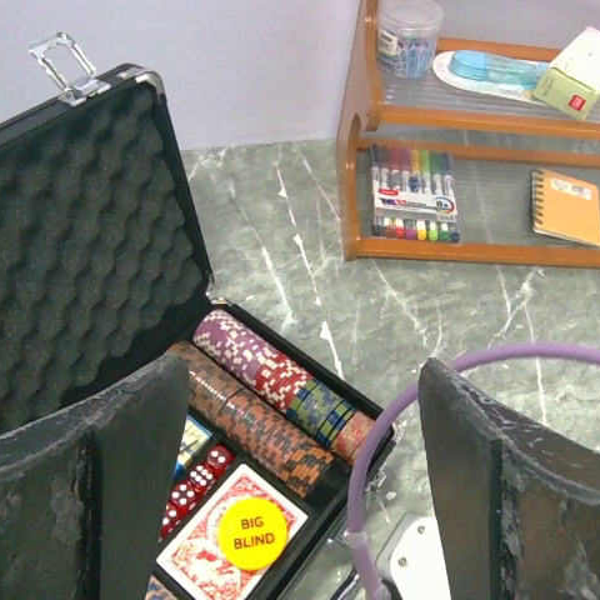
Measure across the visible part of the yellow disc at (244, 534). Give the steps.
True span ≈ 4.8 cm
Opposite edges: (219, 534), (286, 534)
Apparent span = 286 - 219 = 67 px
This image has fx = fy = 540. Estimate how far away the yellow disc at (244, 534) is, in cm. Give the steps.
Distance from the camera = focal length · true span / apparent span = 540 · 4.8 / 67 = 38.7 cm
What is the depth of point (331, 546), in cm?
41.0
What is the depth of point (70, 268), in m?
0.369
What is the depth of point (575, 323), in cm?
57.0
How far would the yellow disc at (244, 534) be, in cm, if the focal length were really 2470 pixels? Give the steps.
Distance from the camera = focal length · true span / apparent span = 2470 · 4.8 / 67 = 177.0 cm
